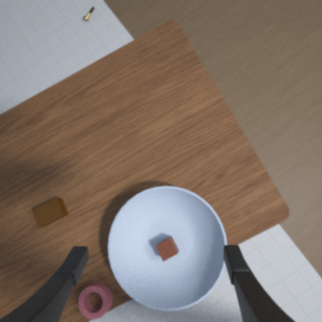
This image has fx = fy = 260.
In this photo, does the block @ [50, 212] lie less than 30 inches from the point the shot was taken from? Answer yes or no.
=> yes
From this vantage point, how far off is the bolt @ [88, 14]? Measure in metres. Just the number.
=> 0.511
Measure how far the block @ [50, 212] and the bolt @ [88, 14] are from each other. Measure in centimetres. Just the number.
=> 38.5
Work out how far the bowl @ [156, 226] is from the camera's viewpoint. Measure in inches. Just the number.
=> 17.2
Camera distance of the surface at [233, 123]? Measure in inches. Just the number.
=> 17.5
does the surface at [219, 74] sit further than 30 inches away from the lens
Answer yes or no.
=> yes
